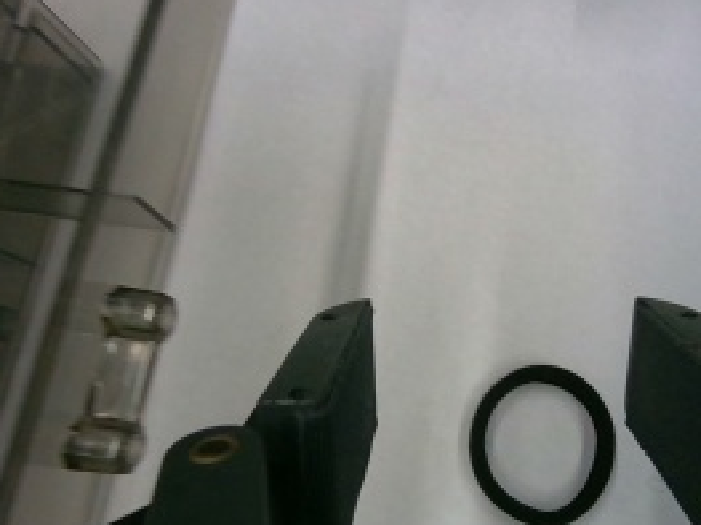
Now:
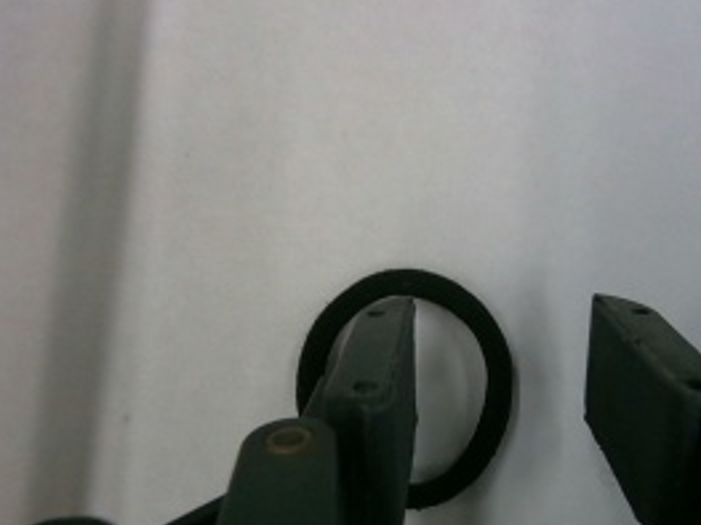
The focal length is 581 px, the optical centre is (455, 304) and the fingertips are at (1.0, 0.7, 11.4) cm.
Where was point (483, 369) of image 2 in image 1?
[593, 434]
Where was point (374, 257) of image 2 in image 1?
[520, 356]
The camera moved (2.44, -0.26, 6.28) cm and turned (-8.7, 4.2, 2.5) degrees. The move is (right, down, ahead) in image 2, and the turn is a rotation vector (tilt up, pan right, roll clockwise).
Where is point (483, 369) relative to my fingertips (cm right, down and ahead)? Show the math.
Match in image 1: (593, 434)
Lens distortion: small
Corrected for the turn = (593, 434) rotated by (8.7, -4.2, -2.5) degrees = (550, 338)
Disparity in x = 550 - 483 = 67 px
Pixels from centre = 550 - 455 = 95 px
Depth = (focal length · move right - pixels from centre · move ahead) / disparity = (581 · 2.44 - 95 · 6.28) / 67 = (1417.64 - 596.6) / 67 = 821.04 / 67 = 12.3 cm
Right of the camera = (x - centre x) · depth / focal length = (483 - 455) · 12.3 / 581 = 0.6 cm
Down from the camera = (y - centre y) · depth / focal length = (369 - 304) · 12.3 / 581 = 1.4 cm
Offset = (right, down, depth) - fingertips = (0.6, 1.4, 12.3) - (1.0, 0.7, 11.4) = (-0.4, 0.7, 0.9) cm
Would closing now pinch that exact spot? maybe
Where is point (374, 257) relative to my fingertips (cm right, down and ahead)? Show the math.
Match in image 1: (520, 356)
Lens distortion: small
Corrected for the turn = (520, 356) rotated by (8.7, -4.2, -2.5) degrees = (477, 266)
Disparity in x = 477 - 374 = 103 px
Pixels from centre = 477 - 455 = 22 px
Depth = (focal length · move right - pixels from centre · move ahead) / disparity = (581 · 2.44 - 22 · 6.28) / 103 = (1417.64 - 138.16) / 103 = 1279.48 / 103 = 12.4 cm
Right of the camera = (x - centre x) · depth / focal length = (374 - 455) · 12.4 / 581 = -1.7 cm
Down from the camera = (y - centre y) · depth / focal length = (257 - 304) · 12.4 / 581 = -1.0 cm
Offset = (right, down, depth) - fingertips = (-1.7, -1.0, 12.4) - (1.0, 0.7, 11.4) = (-2.7, -1.7, 1.0) cm
Would closing now pinch that exact spot? no
